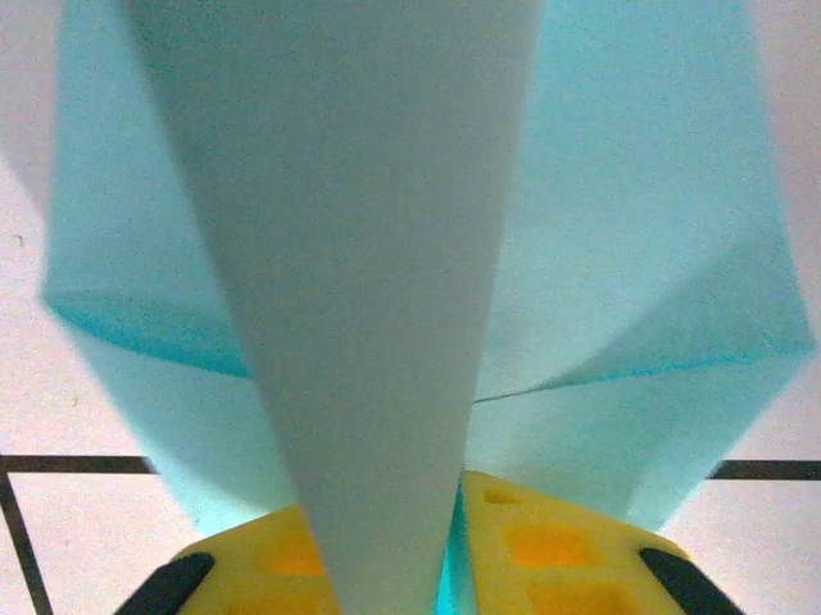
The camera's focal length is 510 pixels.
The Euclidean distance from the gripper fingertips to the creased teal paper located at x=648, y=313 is 2in.
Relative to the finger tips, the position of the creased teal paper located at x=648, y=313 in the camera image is higher.
